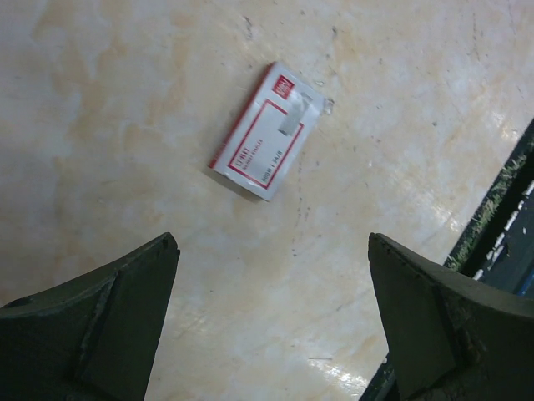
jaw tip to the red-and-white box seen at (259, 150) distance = 5.6 cm.
